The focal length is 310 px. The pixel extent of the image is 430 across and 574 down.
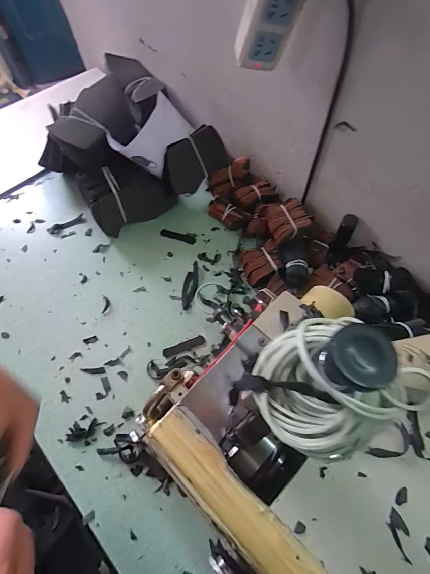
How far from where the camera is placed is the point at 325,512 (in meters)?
0.264

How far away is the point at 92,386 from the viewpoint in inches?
17.44

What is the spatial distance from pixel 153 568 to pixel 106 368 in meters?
0.243

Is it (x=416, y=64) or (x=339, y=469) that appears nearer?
(x=339, y=469)

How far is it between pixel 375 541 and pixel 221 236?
0.449 m

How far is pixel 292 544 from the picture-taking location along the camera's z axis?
0.253 meters

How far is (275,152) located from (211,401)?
0.418m

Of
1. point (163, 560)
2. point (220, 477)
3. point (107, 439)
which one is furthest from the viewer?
point (107, 439)

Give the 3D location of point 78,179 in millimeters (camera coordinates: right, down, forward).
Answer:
(-232, -182, 526)

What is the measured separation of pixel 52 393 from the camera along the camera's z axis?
43.6cm

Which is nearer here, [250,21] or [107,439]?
[250,21]

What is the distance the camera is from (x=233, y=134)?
56.1 cm

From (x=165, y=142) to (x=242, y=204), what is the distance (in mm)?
165

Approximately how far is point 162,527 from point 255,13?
1.919 feet

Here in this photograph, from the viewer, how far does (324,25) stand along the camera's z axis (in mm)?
331

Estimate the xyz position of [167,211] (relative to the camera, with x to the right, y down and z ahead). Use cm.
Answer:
(-8.8, -14.1, 58.1)

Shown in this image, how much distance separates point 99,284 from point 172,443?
0.310 metres

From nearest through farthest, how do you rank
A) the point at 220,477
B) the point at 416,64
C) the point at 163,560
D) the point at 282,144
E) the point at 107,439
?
the point at 220,477
the point at 416,64
the point at 163,560
the point at 107,439
the point at 282,144

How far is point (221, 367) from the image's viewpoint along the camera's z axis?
0.322 m

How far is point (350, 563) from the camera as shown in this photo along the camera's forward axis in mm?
248

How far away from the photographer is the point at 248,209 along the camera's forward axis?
22.35 inches

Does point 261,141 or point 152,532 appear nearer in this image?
point 152,532

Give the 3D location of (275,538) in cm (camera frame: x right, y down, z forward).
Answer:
(5.0, 20.7, 25.4)
